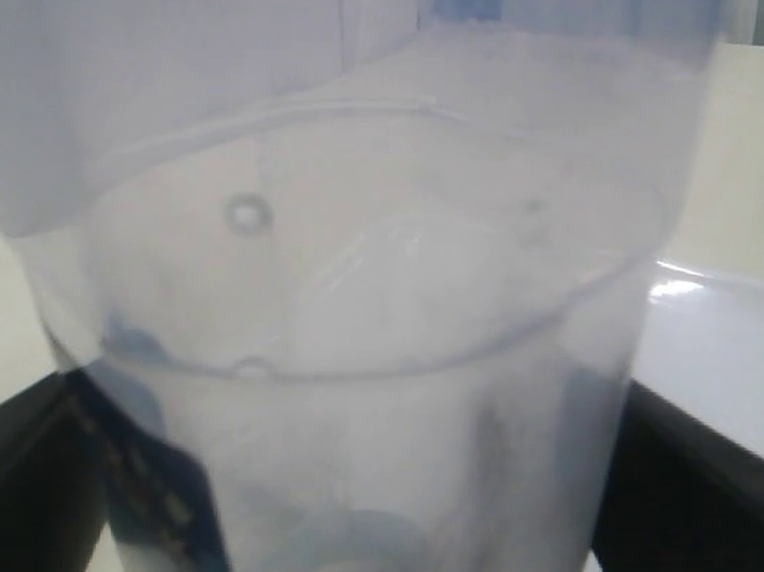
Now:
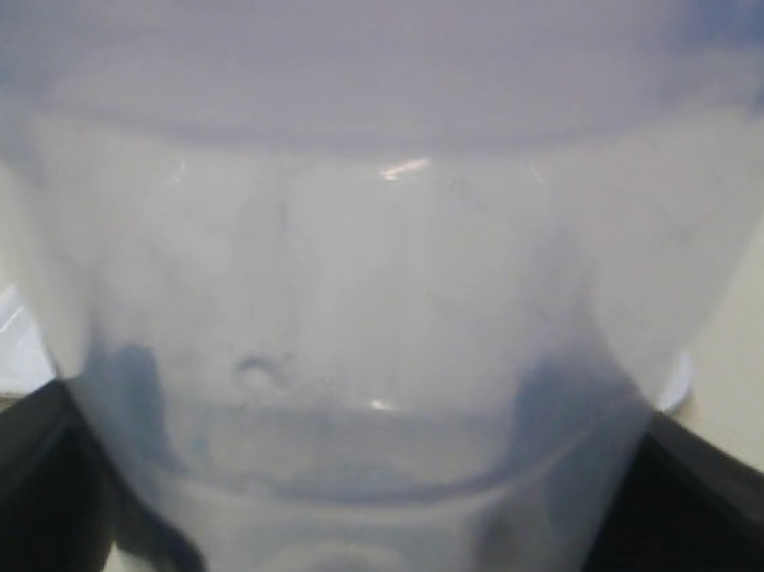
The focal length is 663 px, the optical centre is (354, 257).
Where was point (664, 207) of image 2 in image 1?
out of view
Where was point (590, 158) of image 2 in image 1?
out of view
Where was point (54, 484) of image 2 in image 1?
on the gripper
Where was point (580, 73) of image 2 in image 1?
out of view
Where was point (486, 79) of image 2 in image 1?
out of view
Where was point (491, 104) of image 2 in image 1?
out of view
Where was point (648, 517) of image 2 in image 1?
on the gripper
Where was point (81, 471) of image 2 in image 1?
on the gripper
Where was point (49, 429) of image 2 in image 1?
on the gripper
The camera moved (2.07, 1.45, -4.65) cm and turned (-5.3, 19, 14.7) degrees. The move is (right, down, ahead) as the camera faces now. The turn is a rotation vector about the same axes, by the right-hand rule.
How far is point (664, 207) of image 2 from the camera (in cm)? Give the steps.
Match in image 1: out of view, so can't triangulate
Depth ≈ 27.6 cm
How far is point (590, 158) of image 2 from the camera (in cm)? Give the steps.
Match in image 1: out of view, so can't triangulate
Depth ≈ 27.5 cm
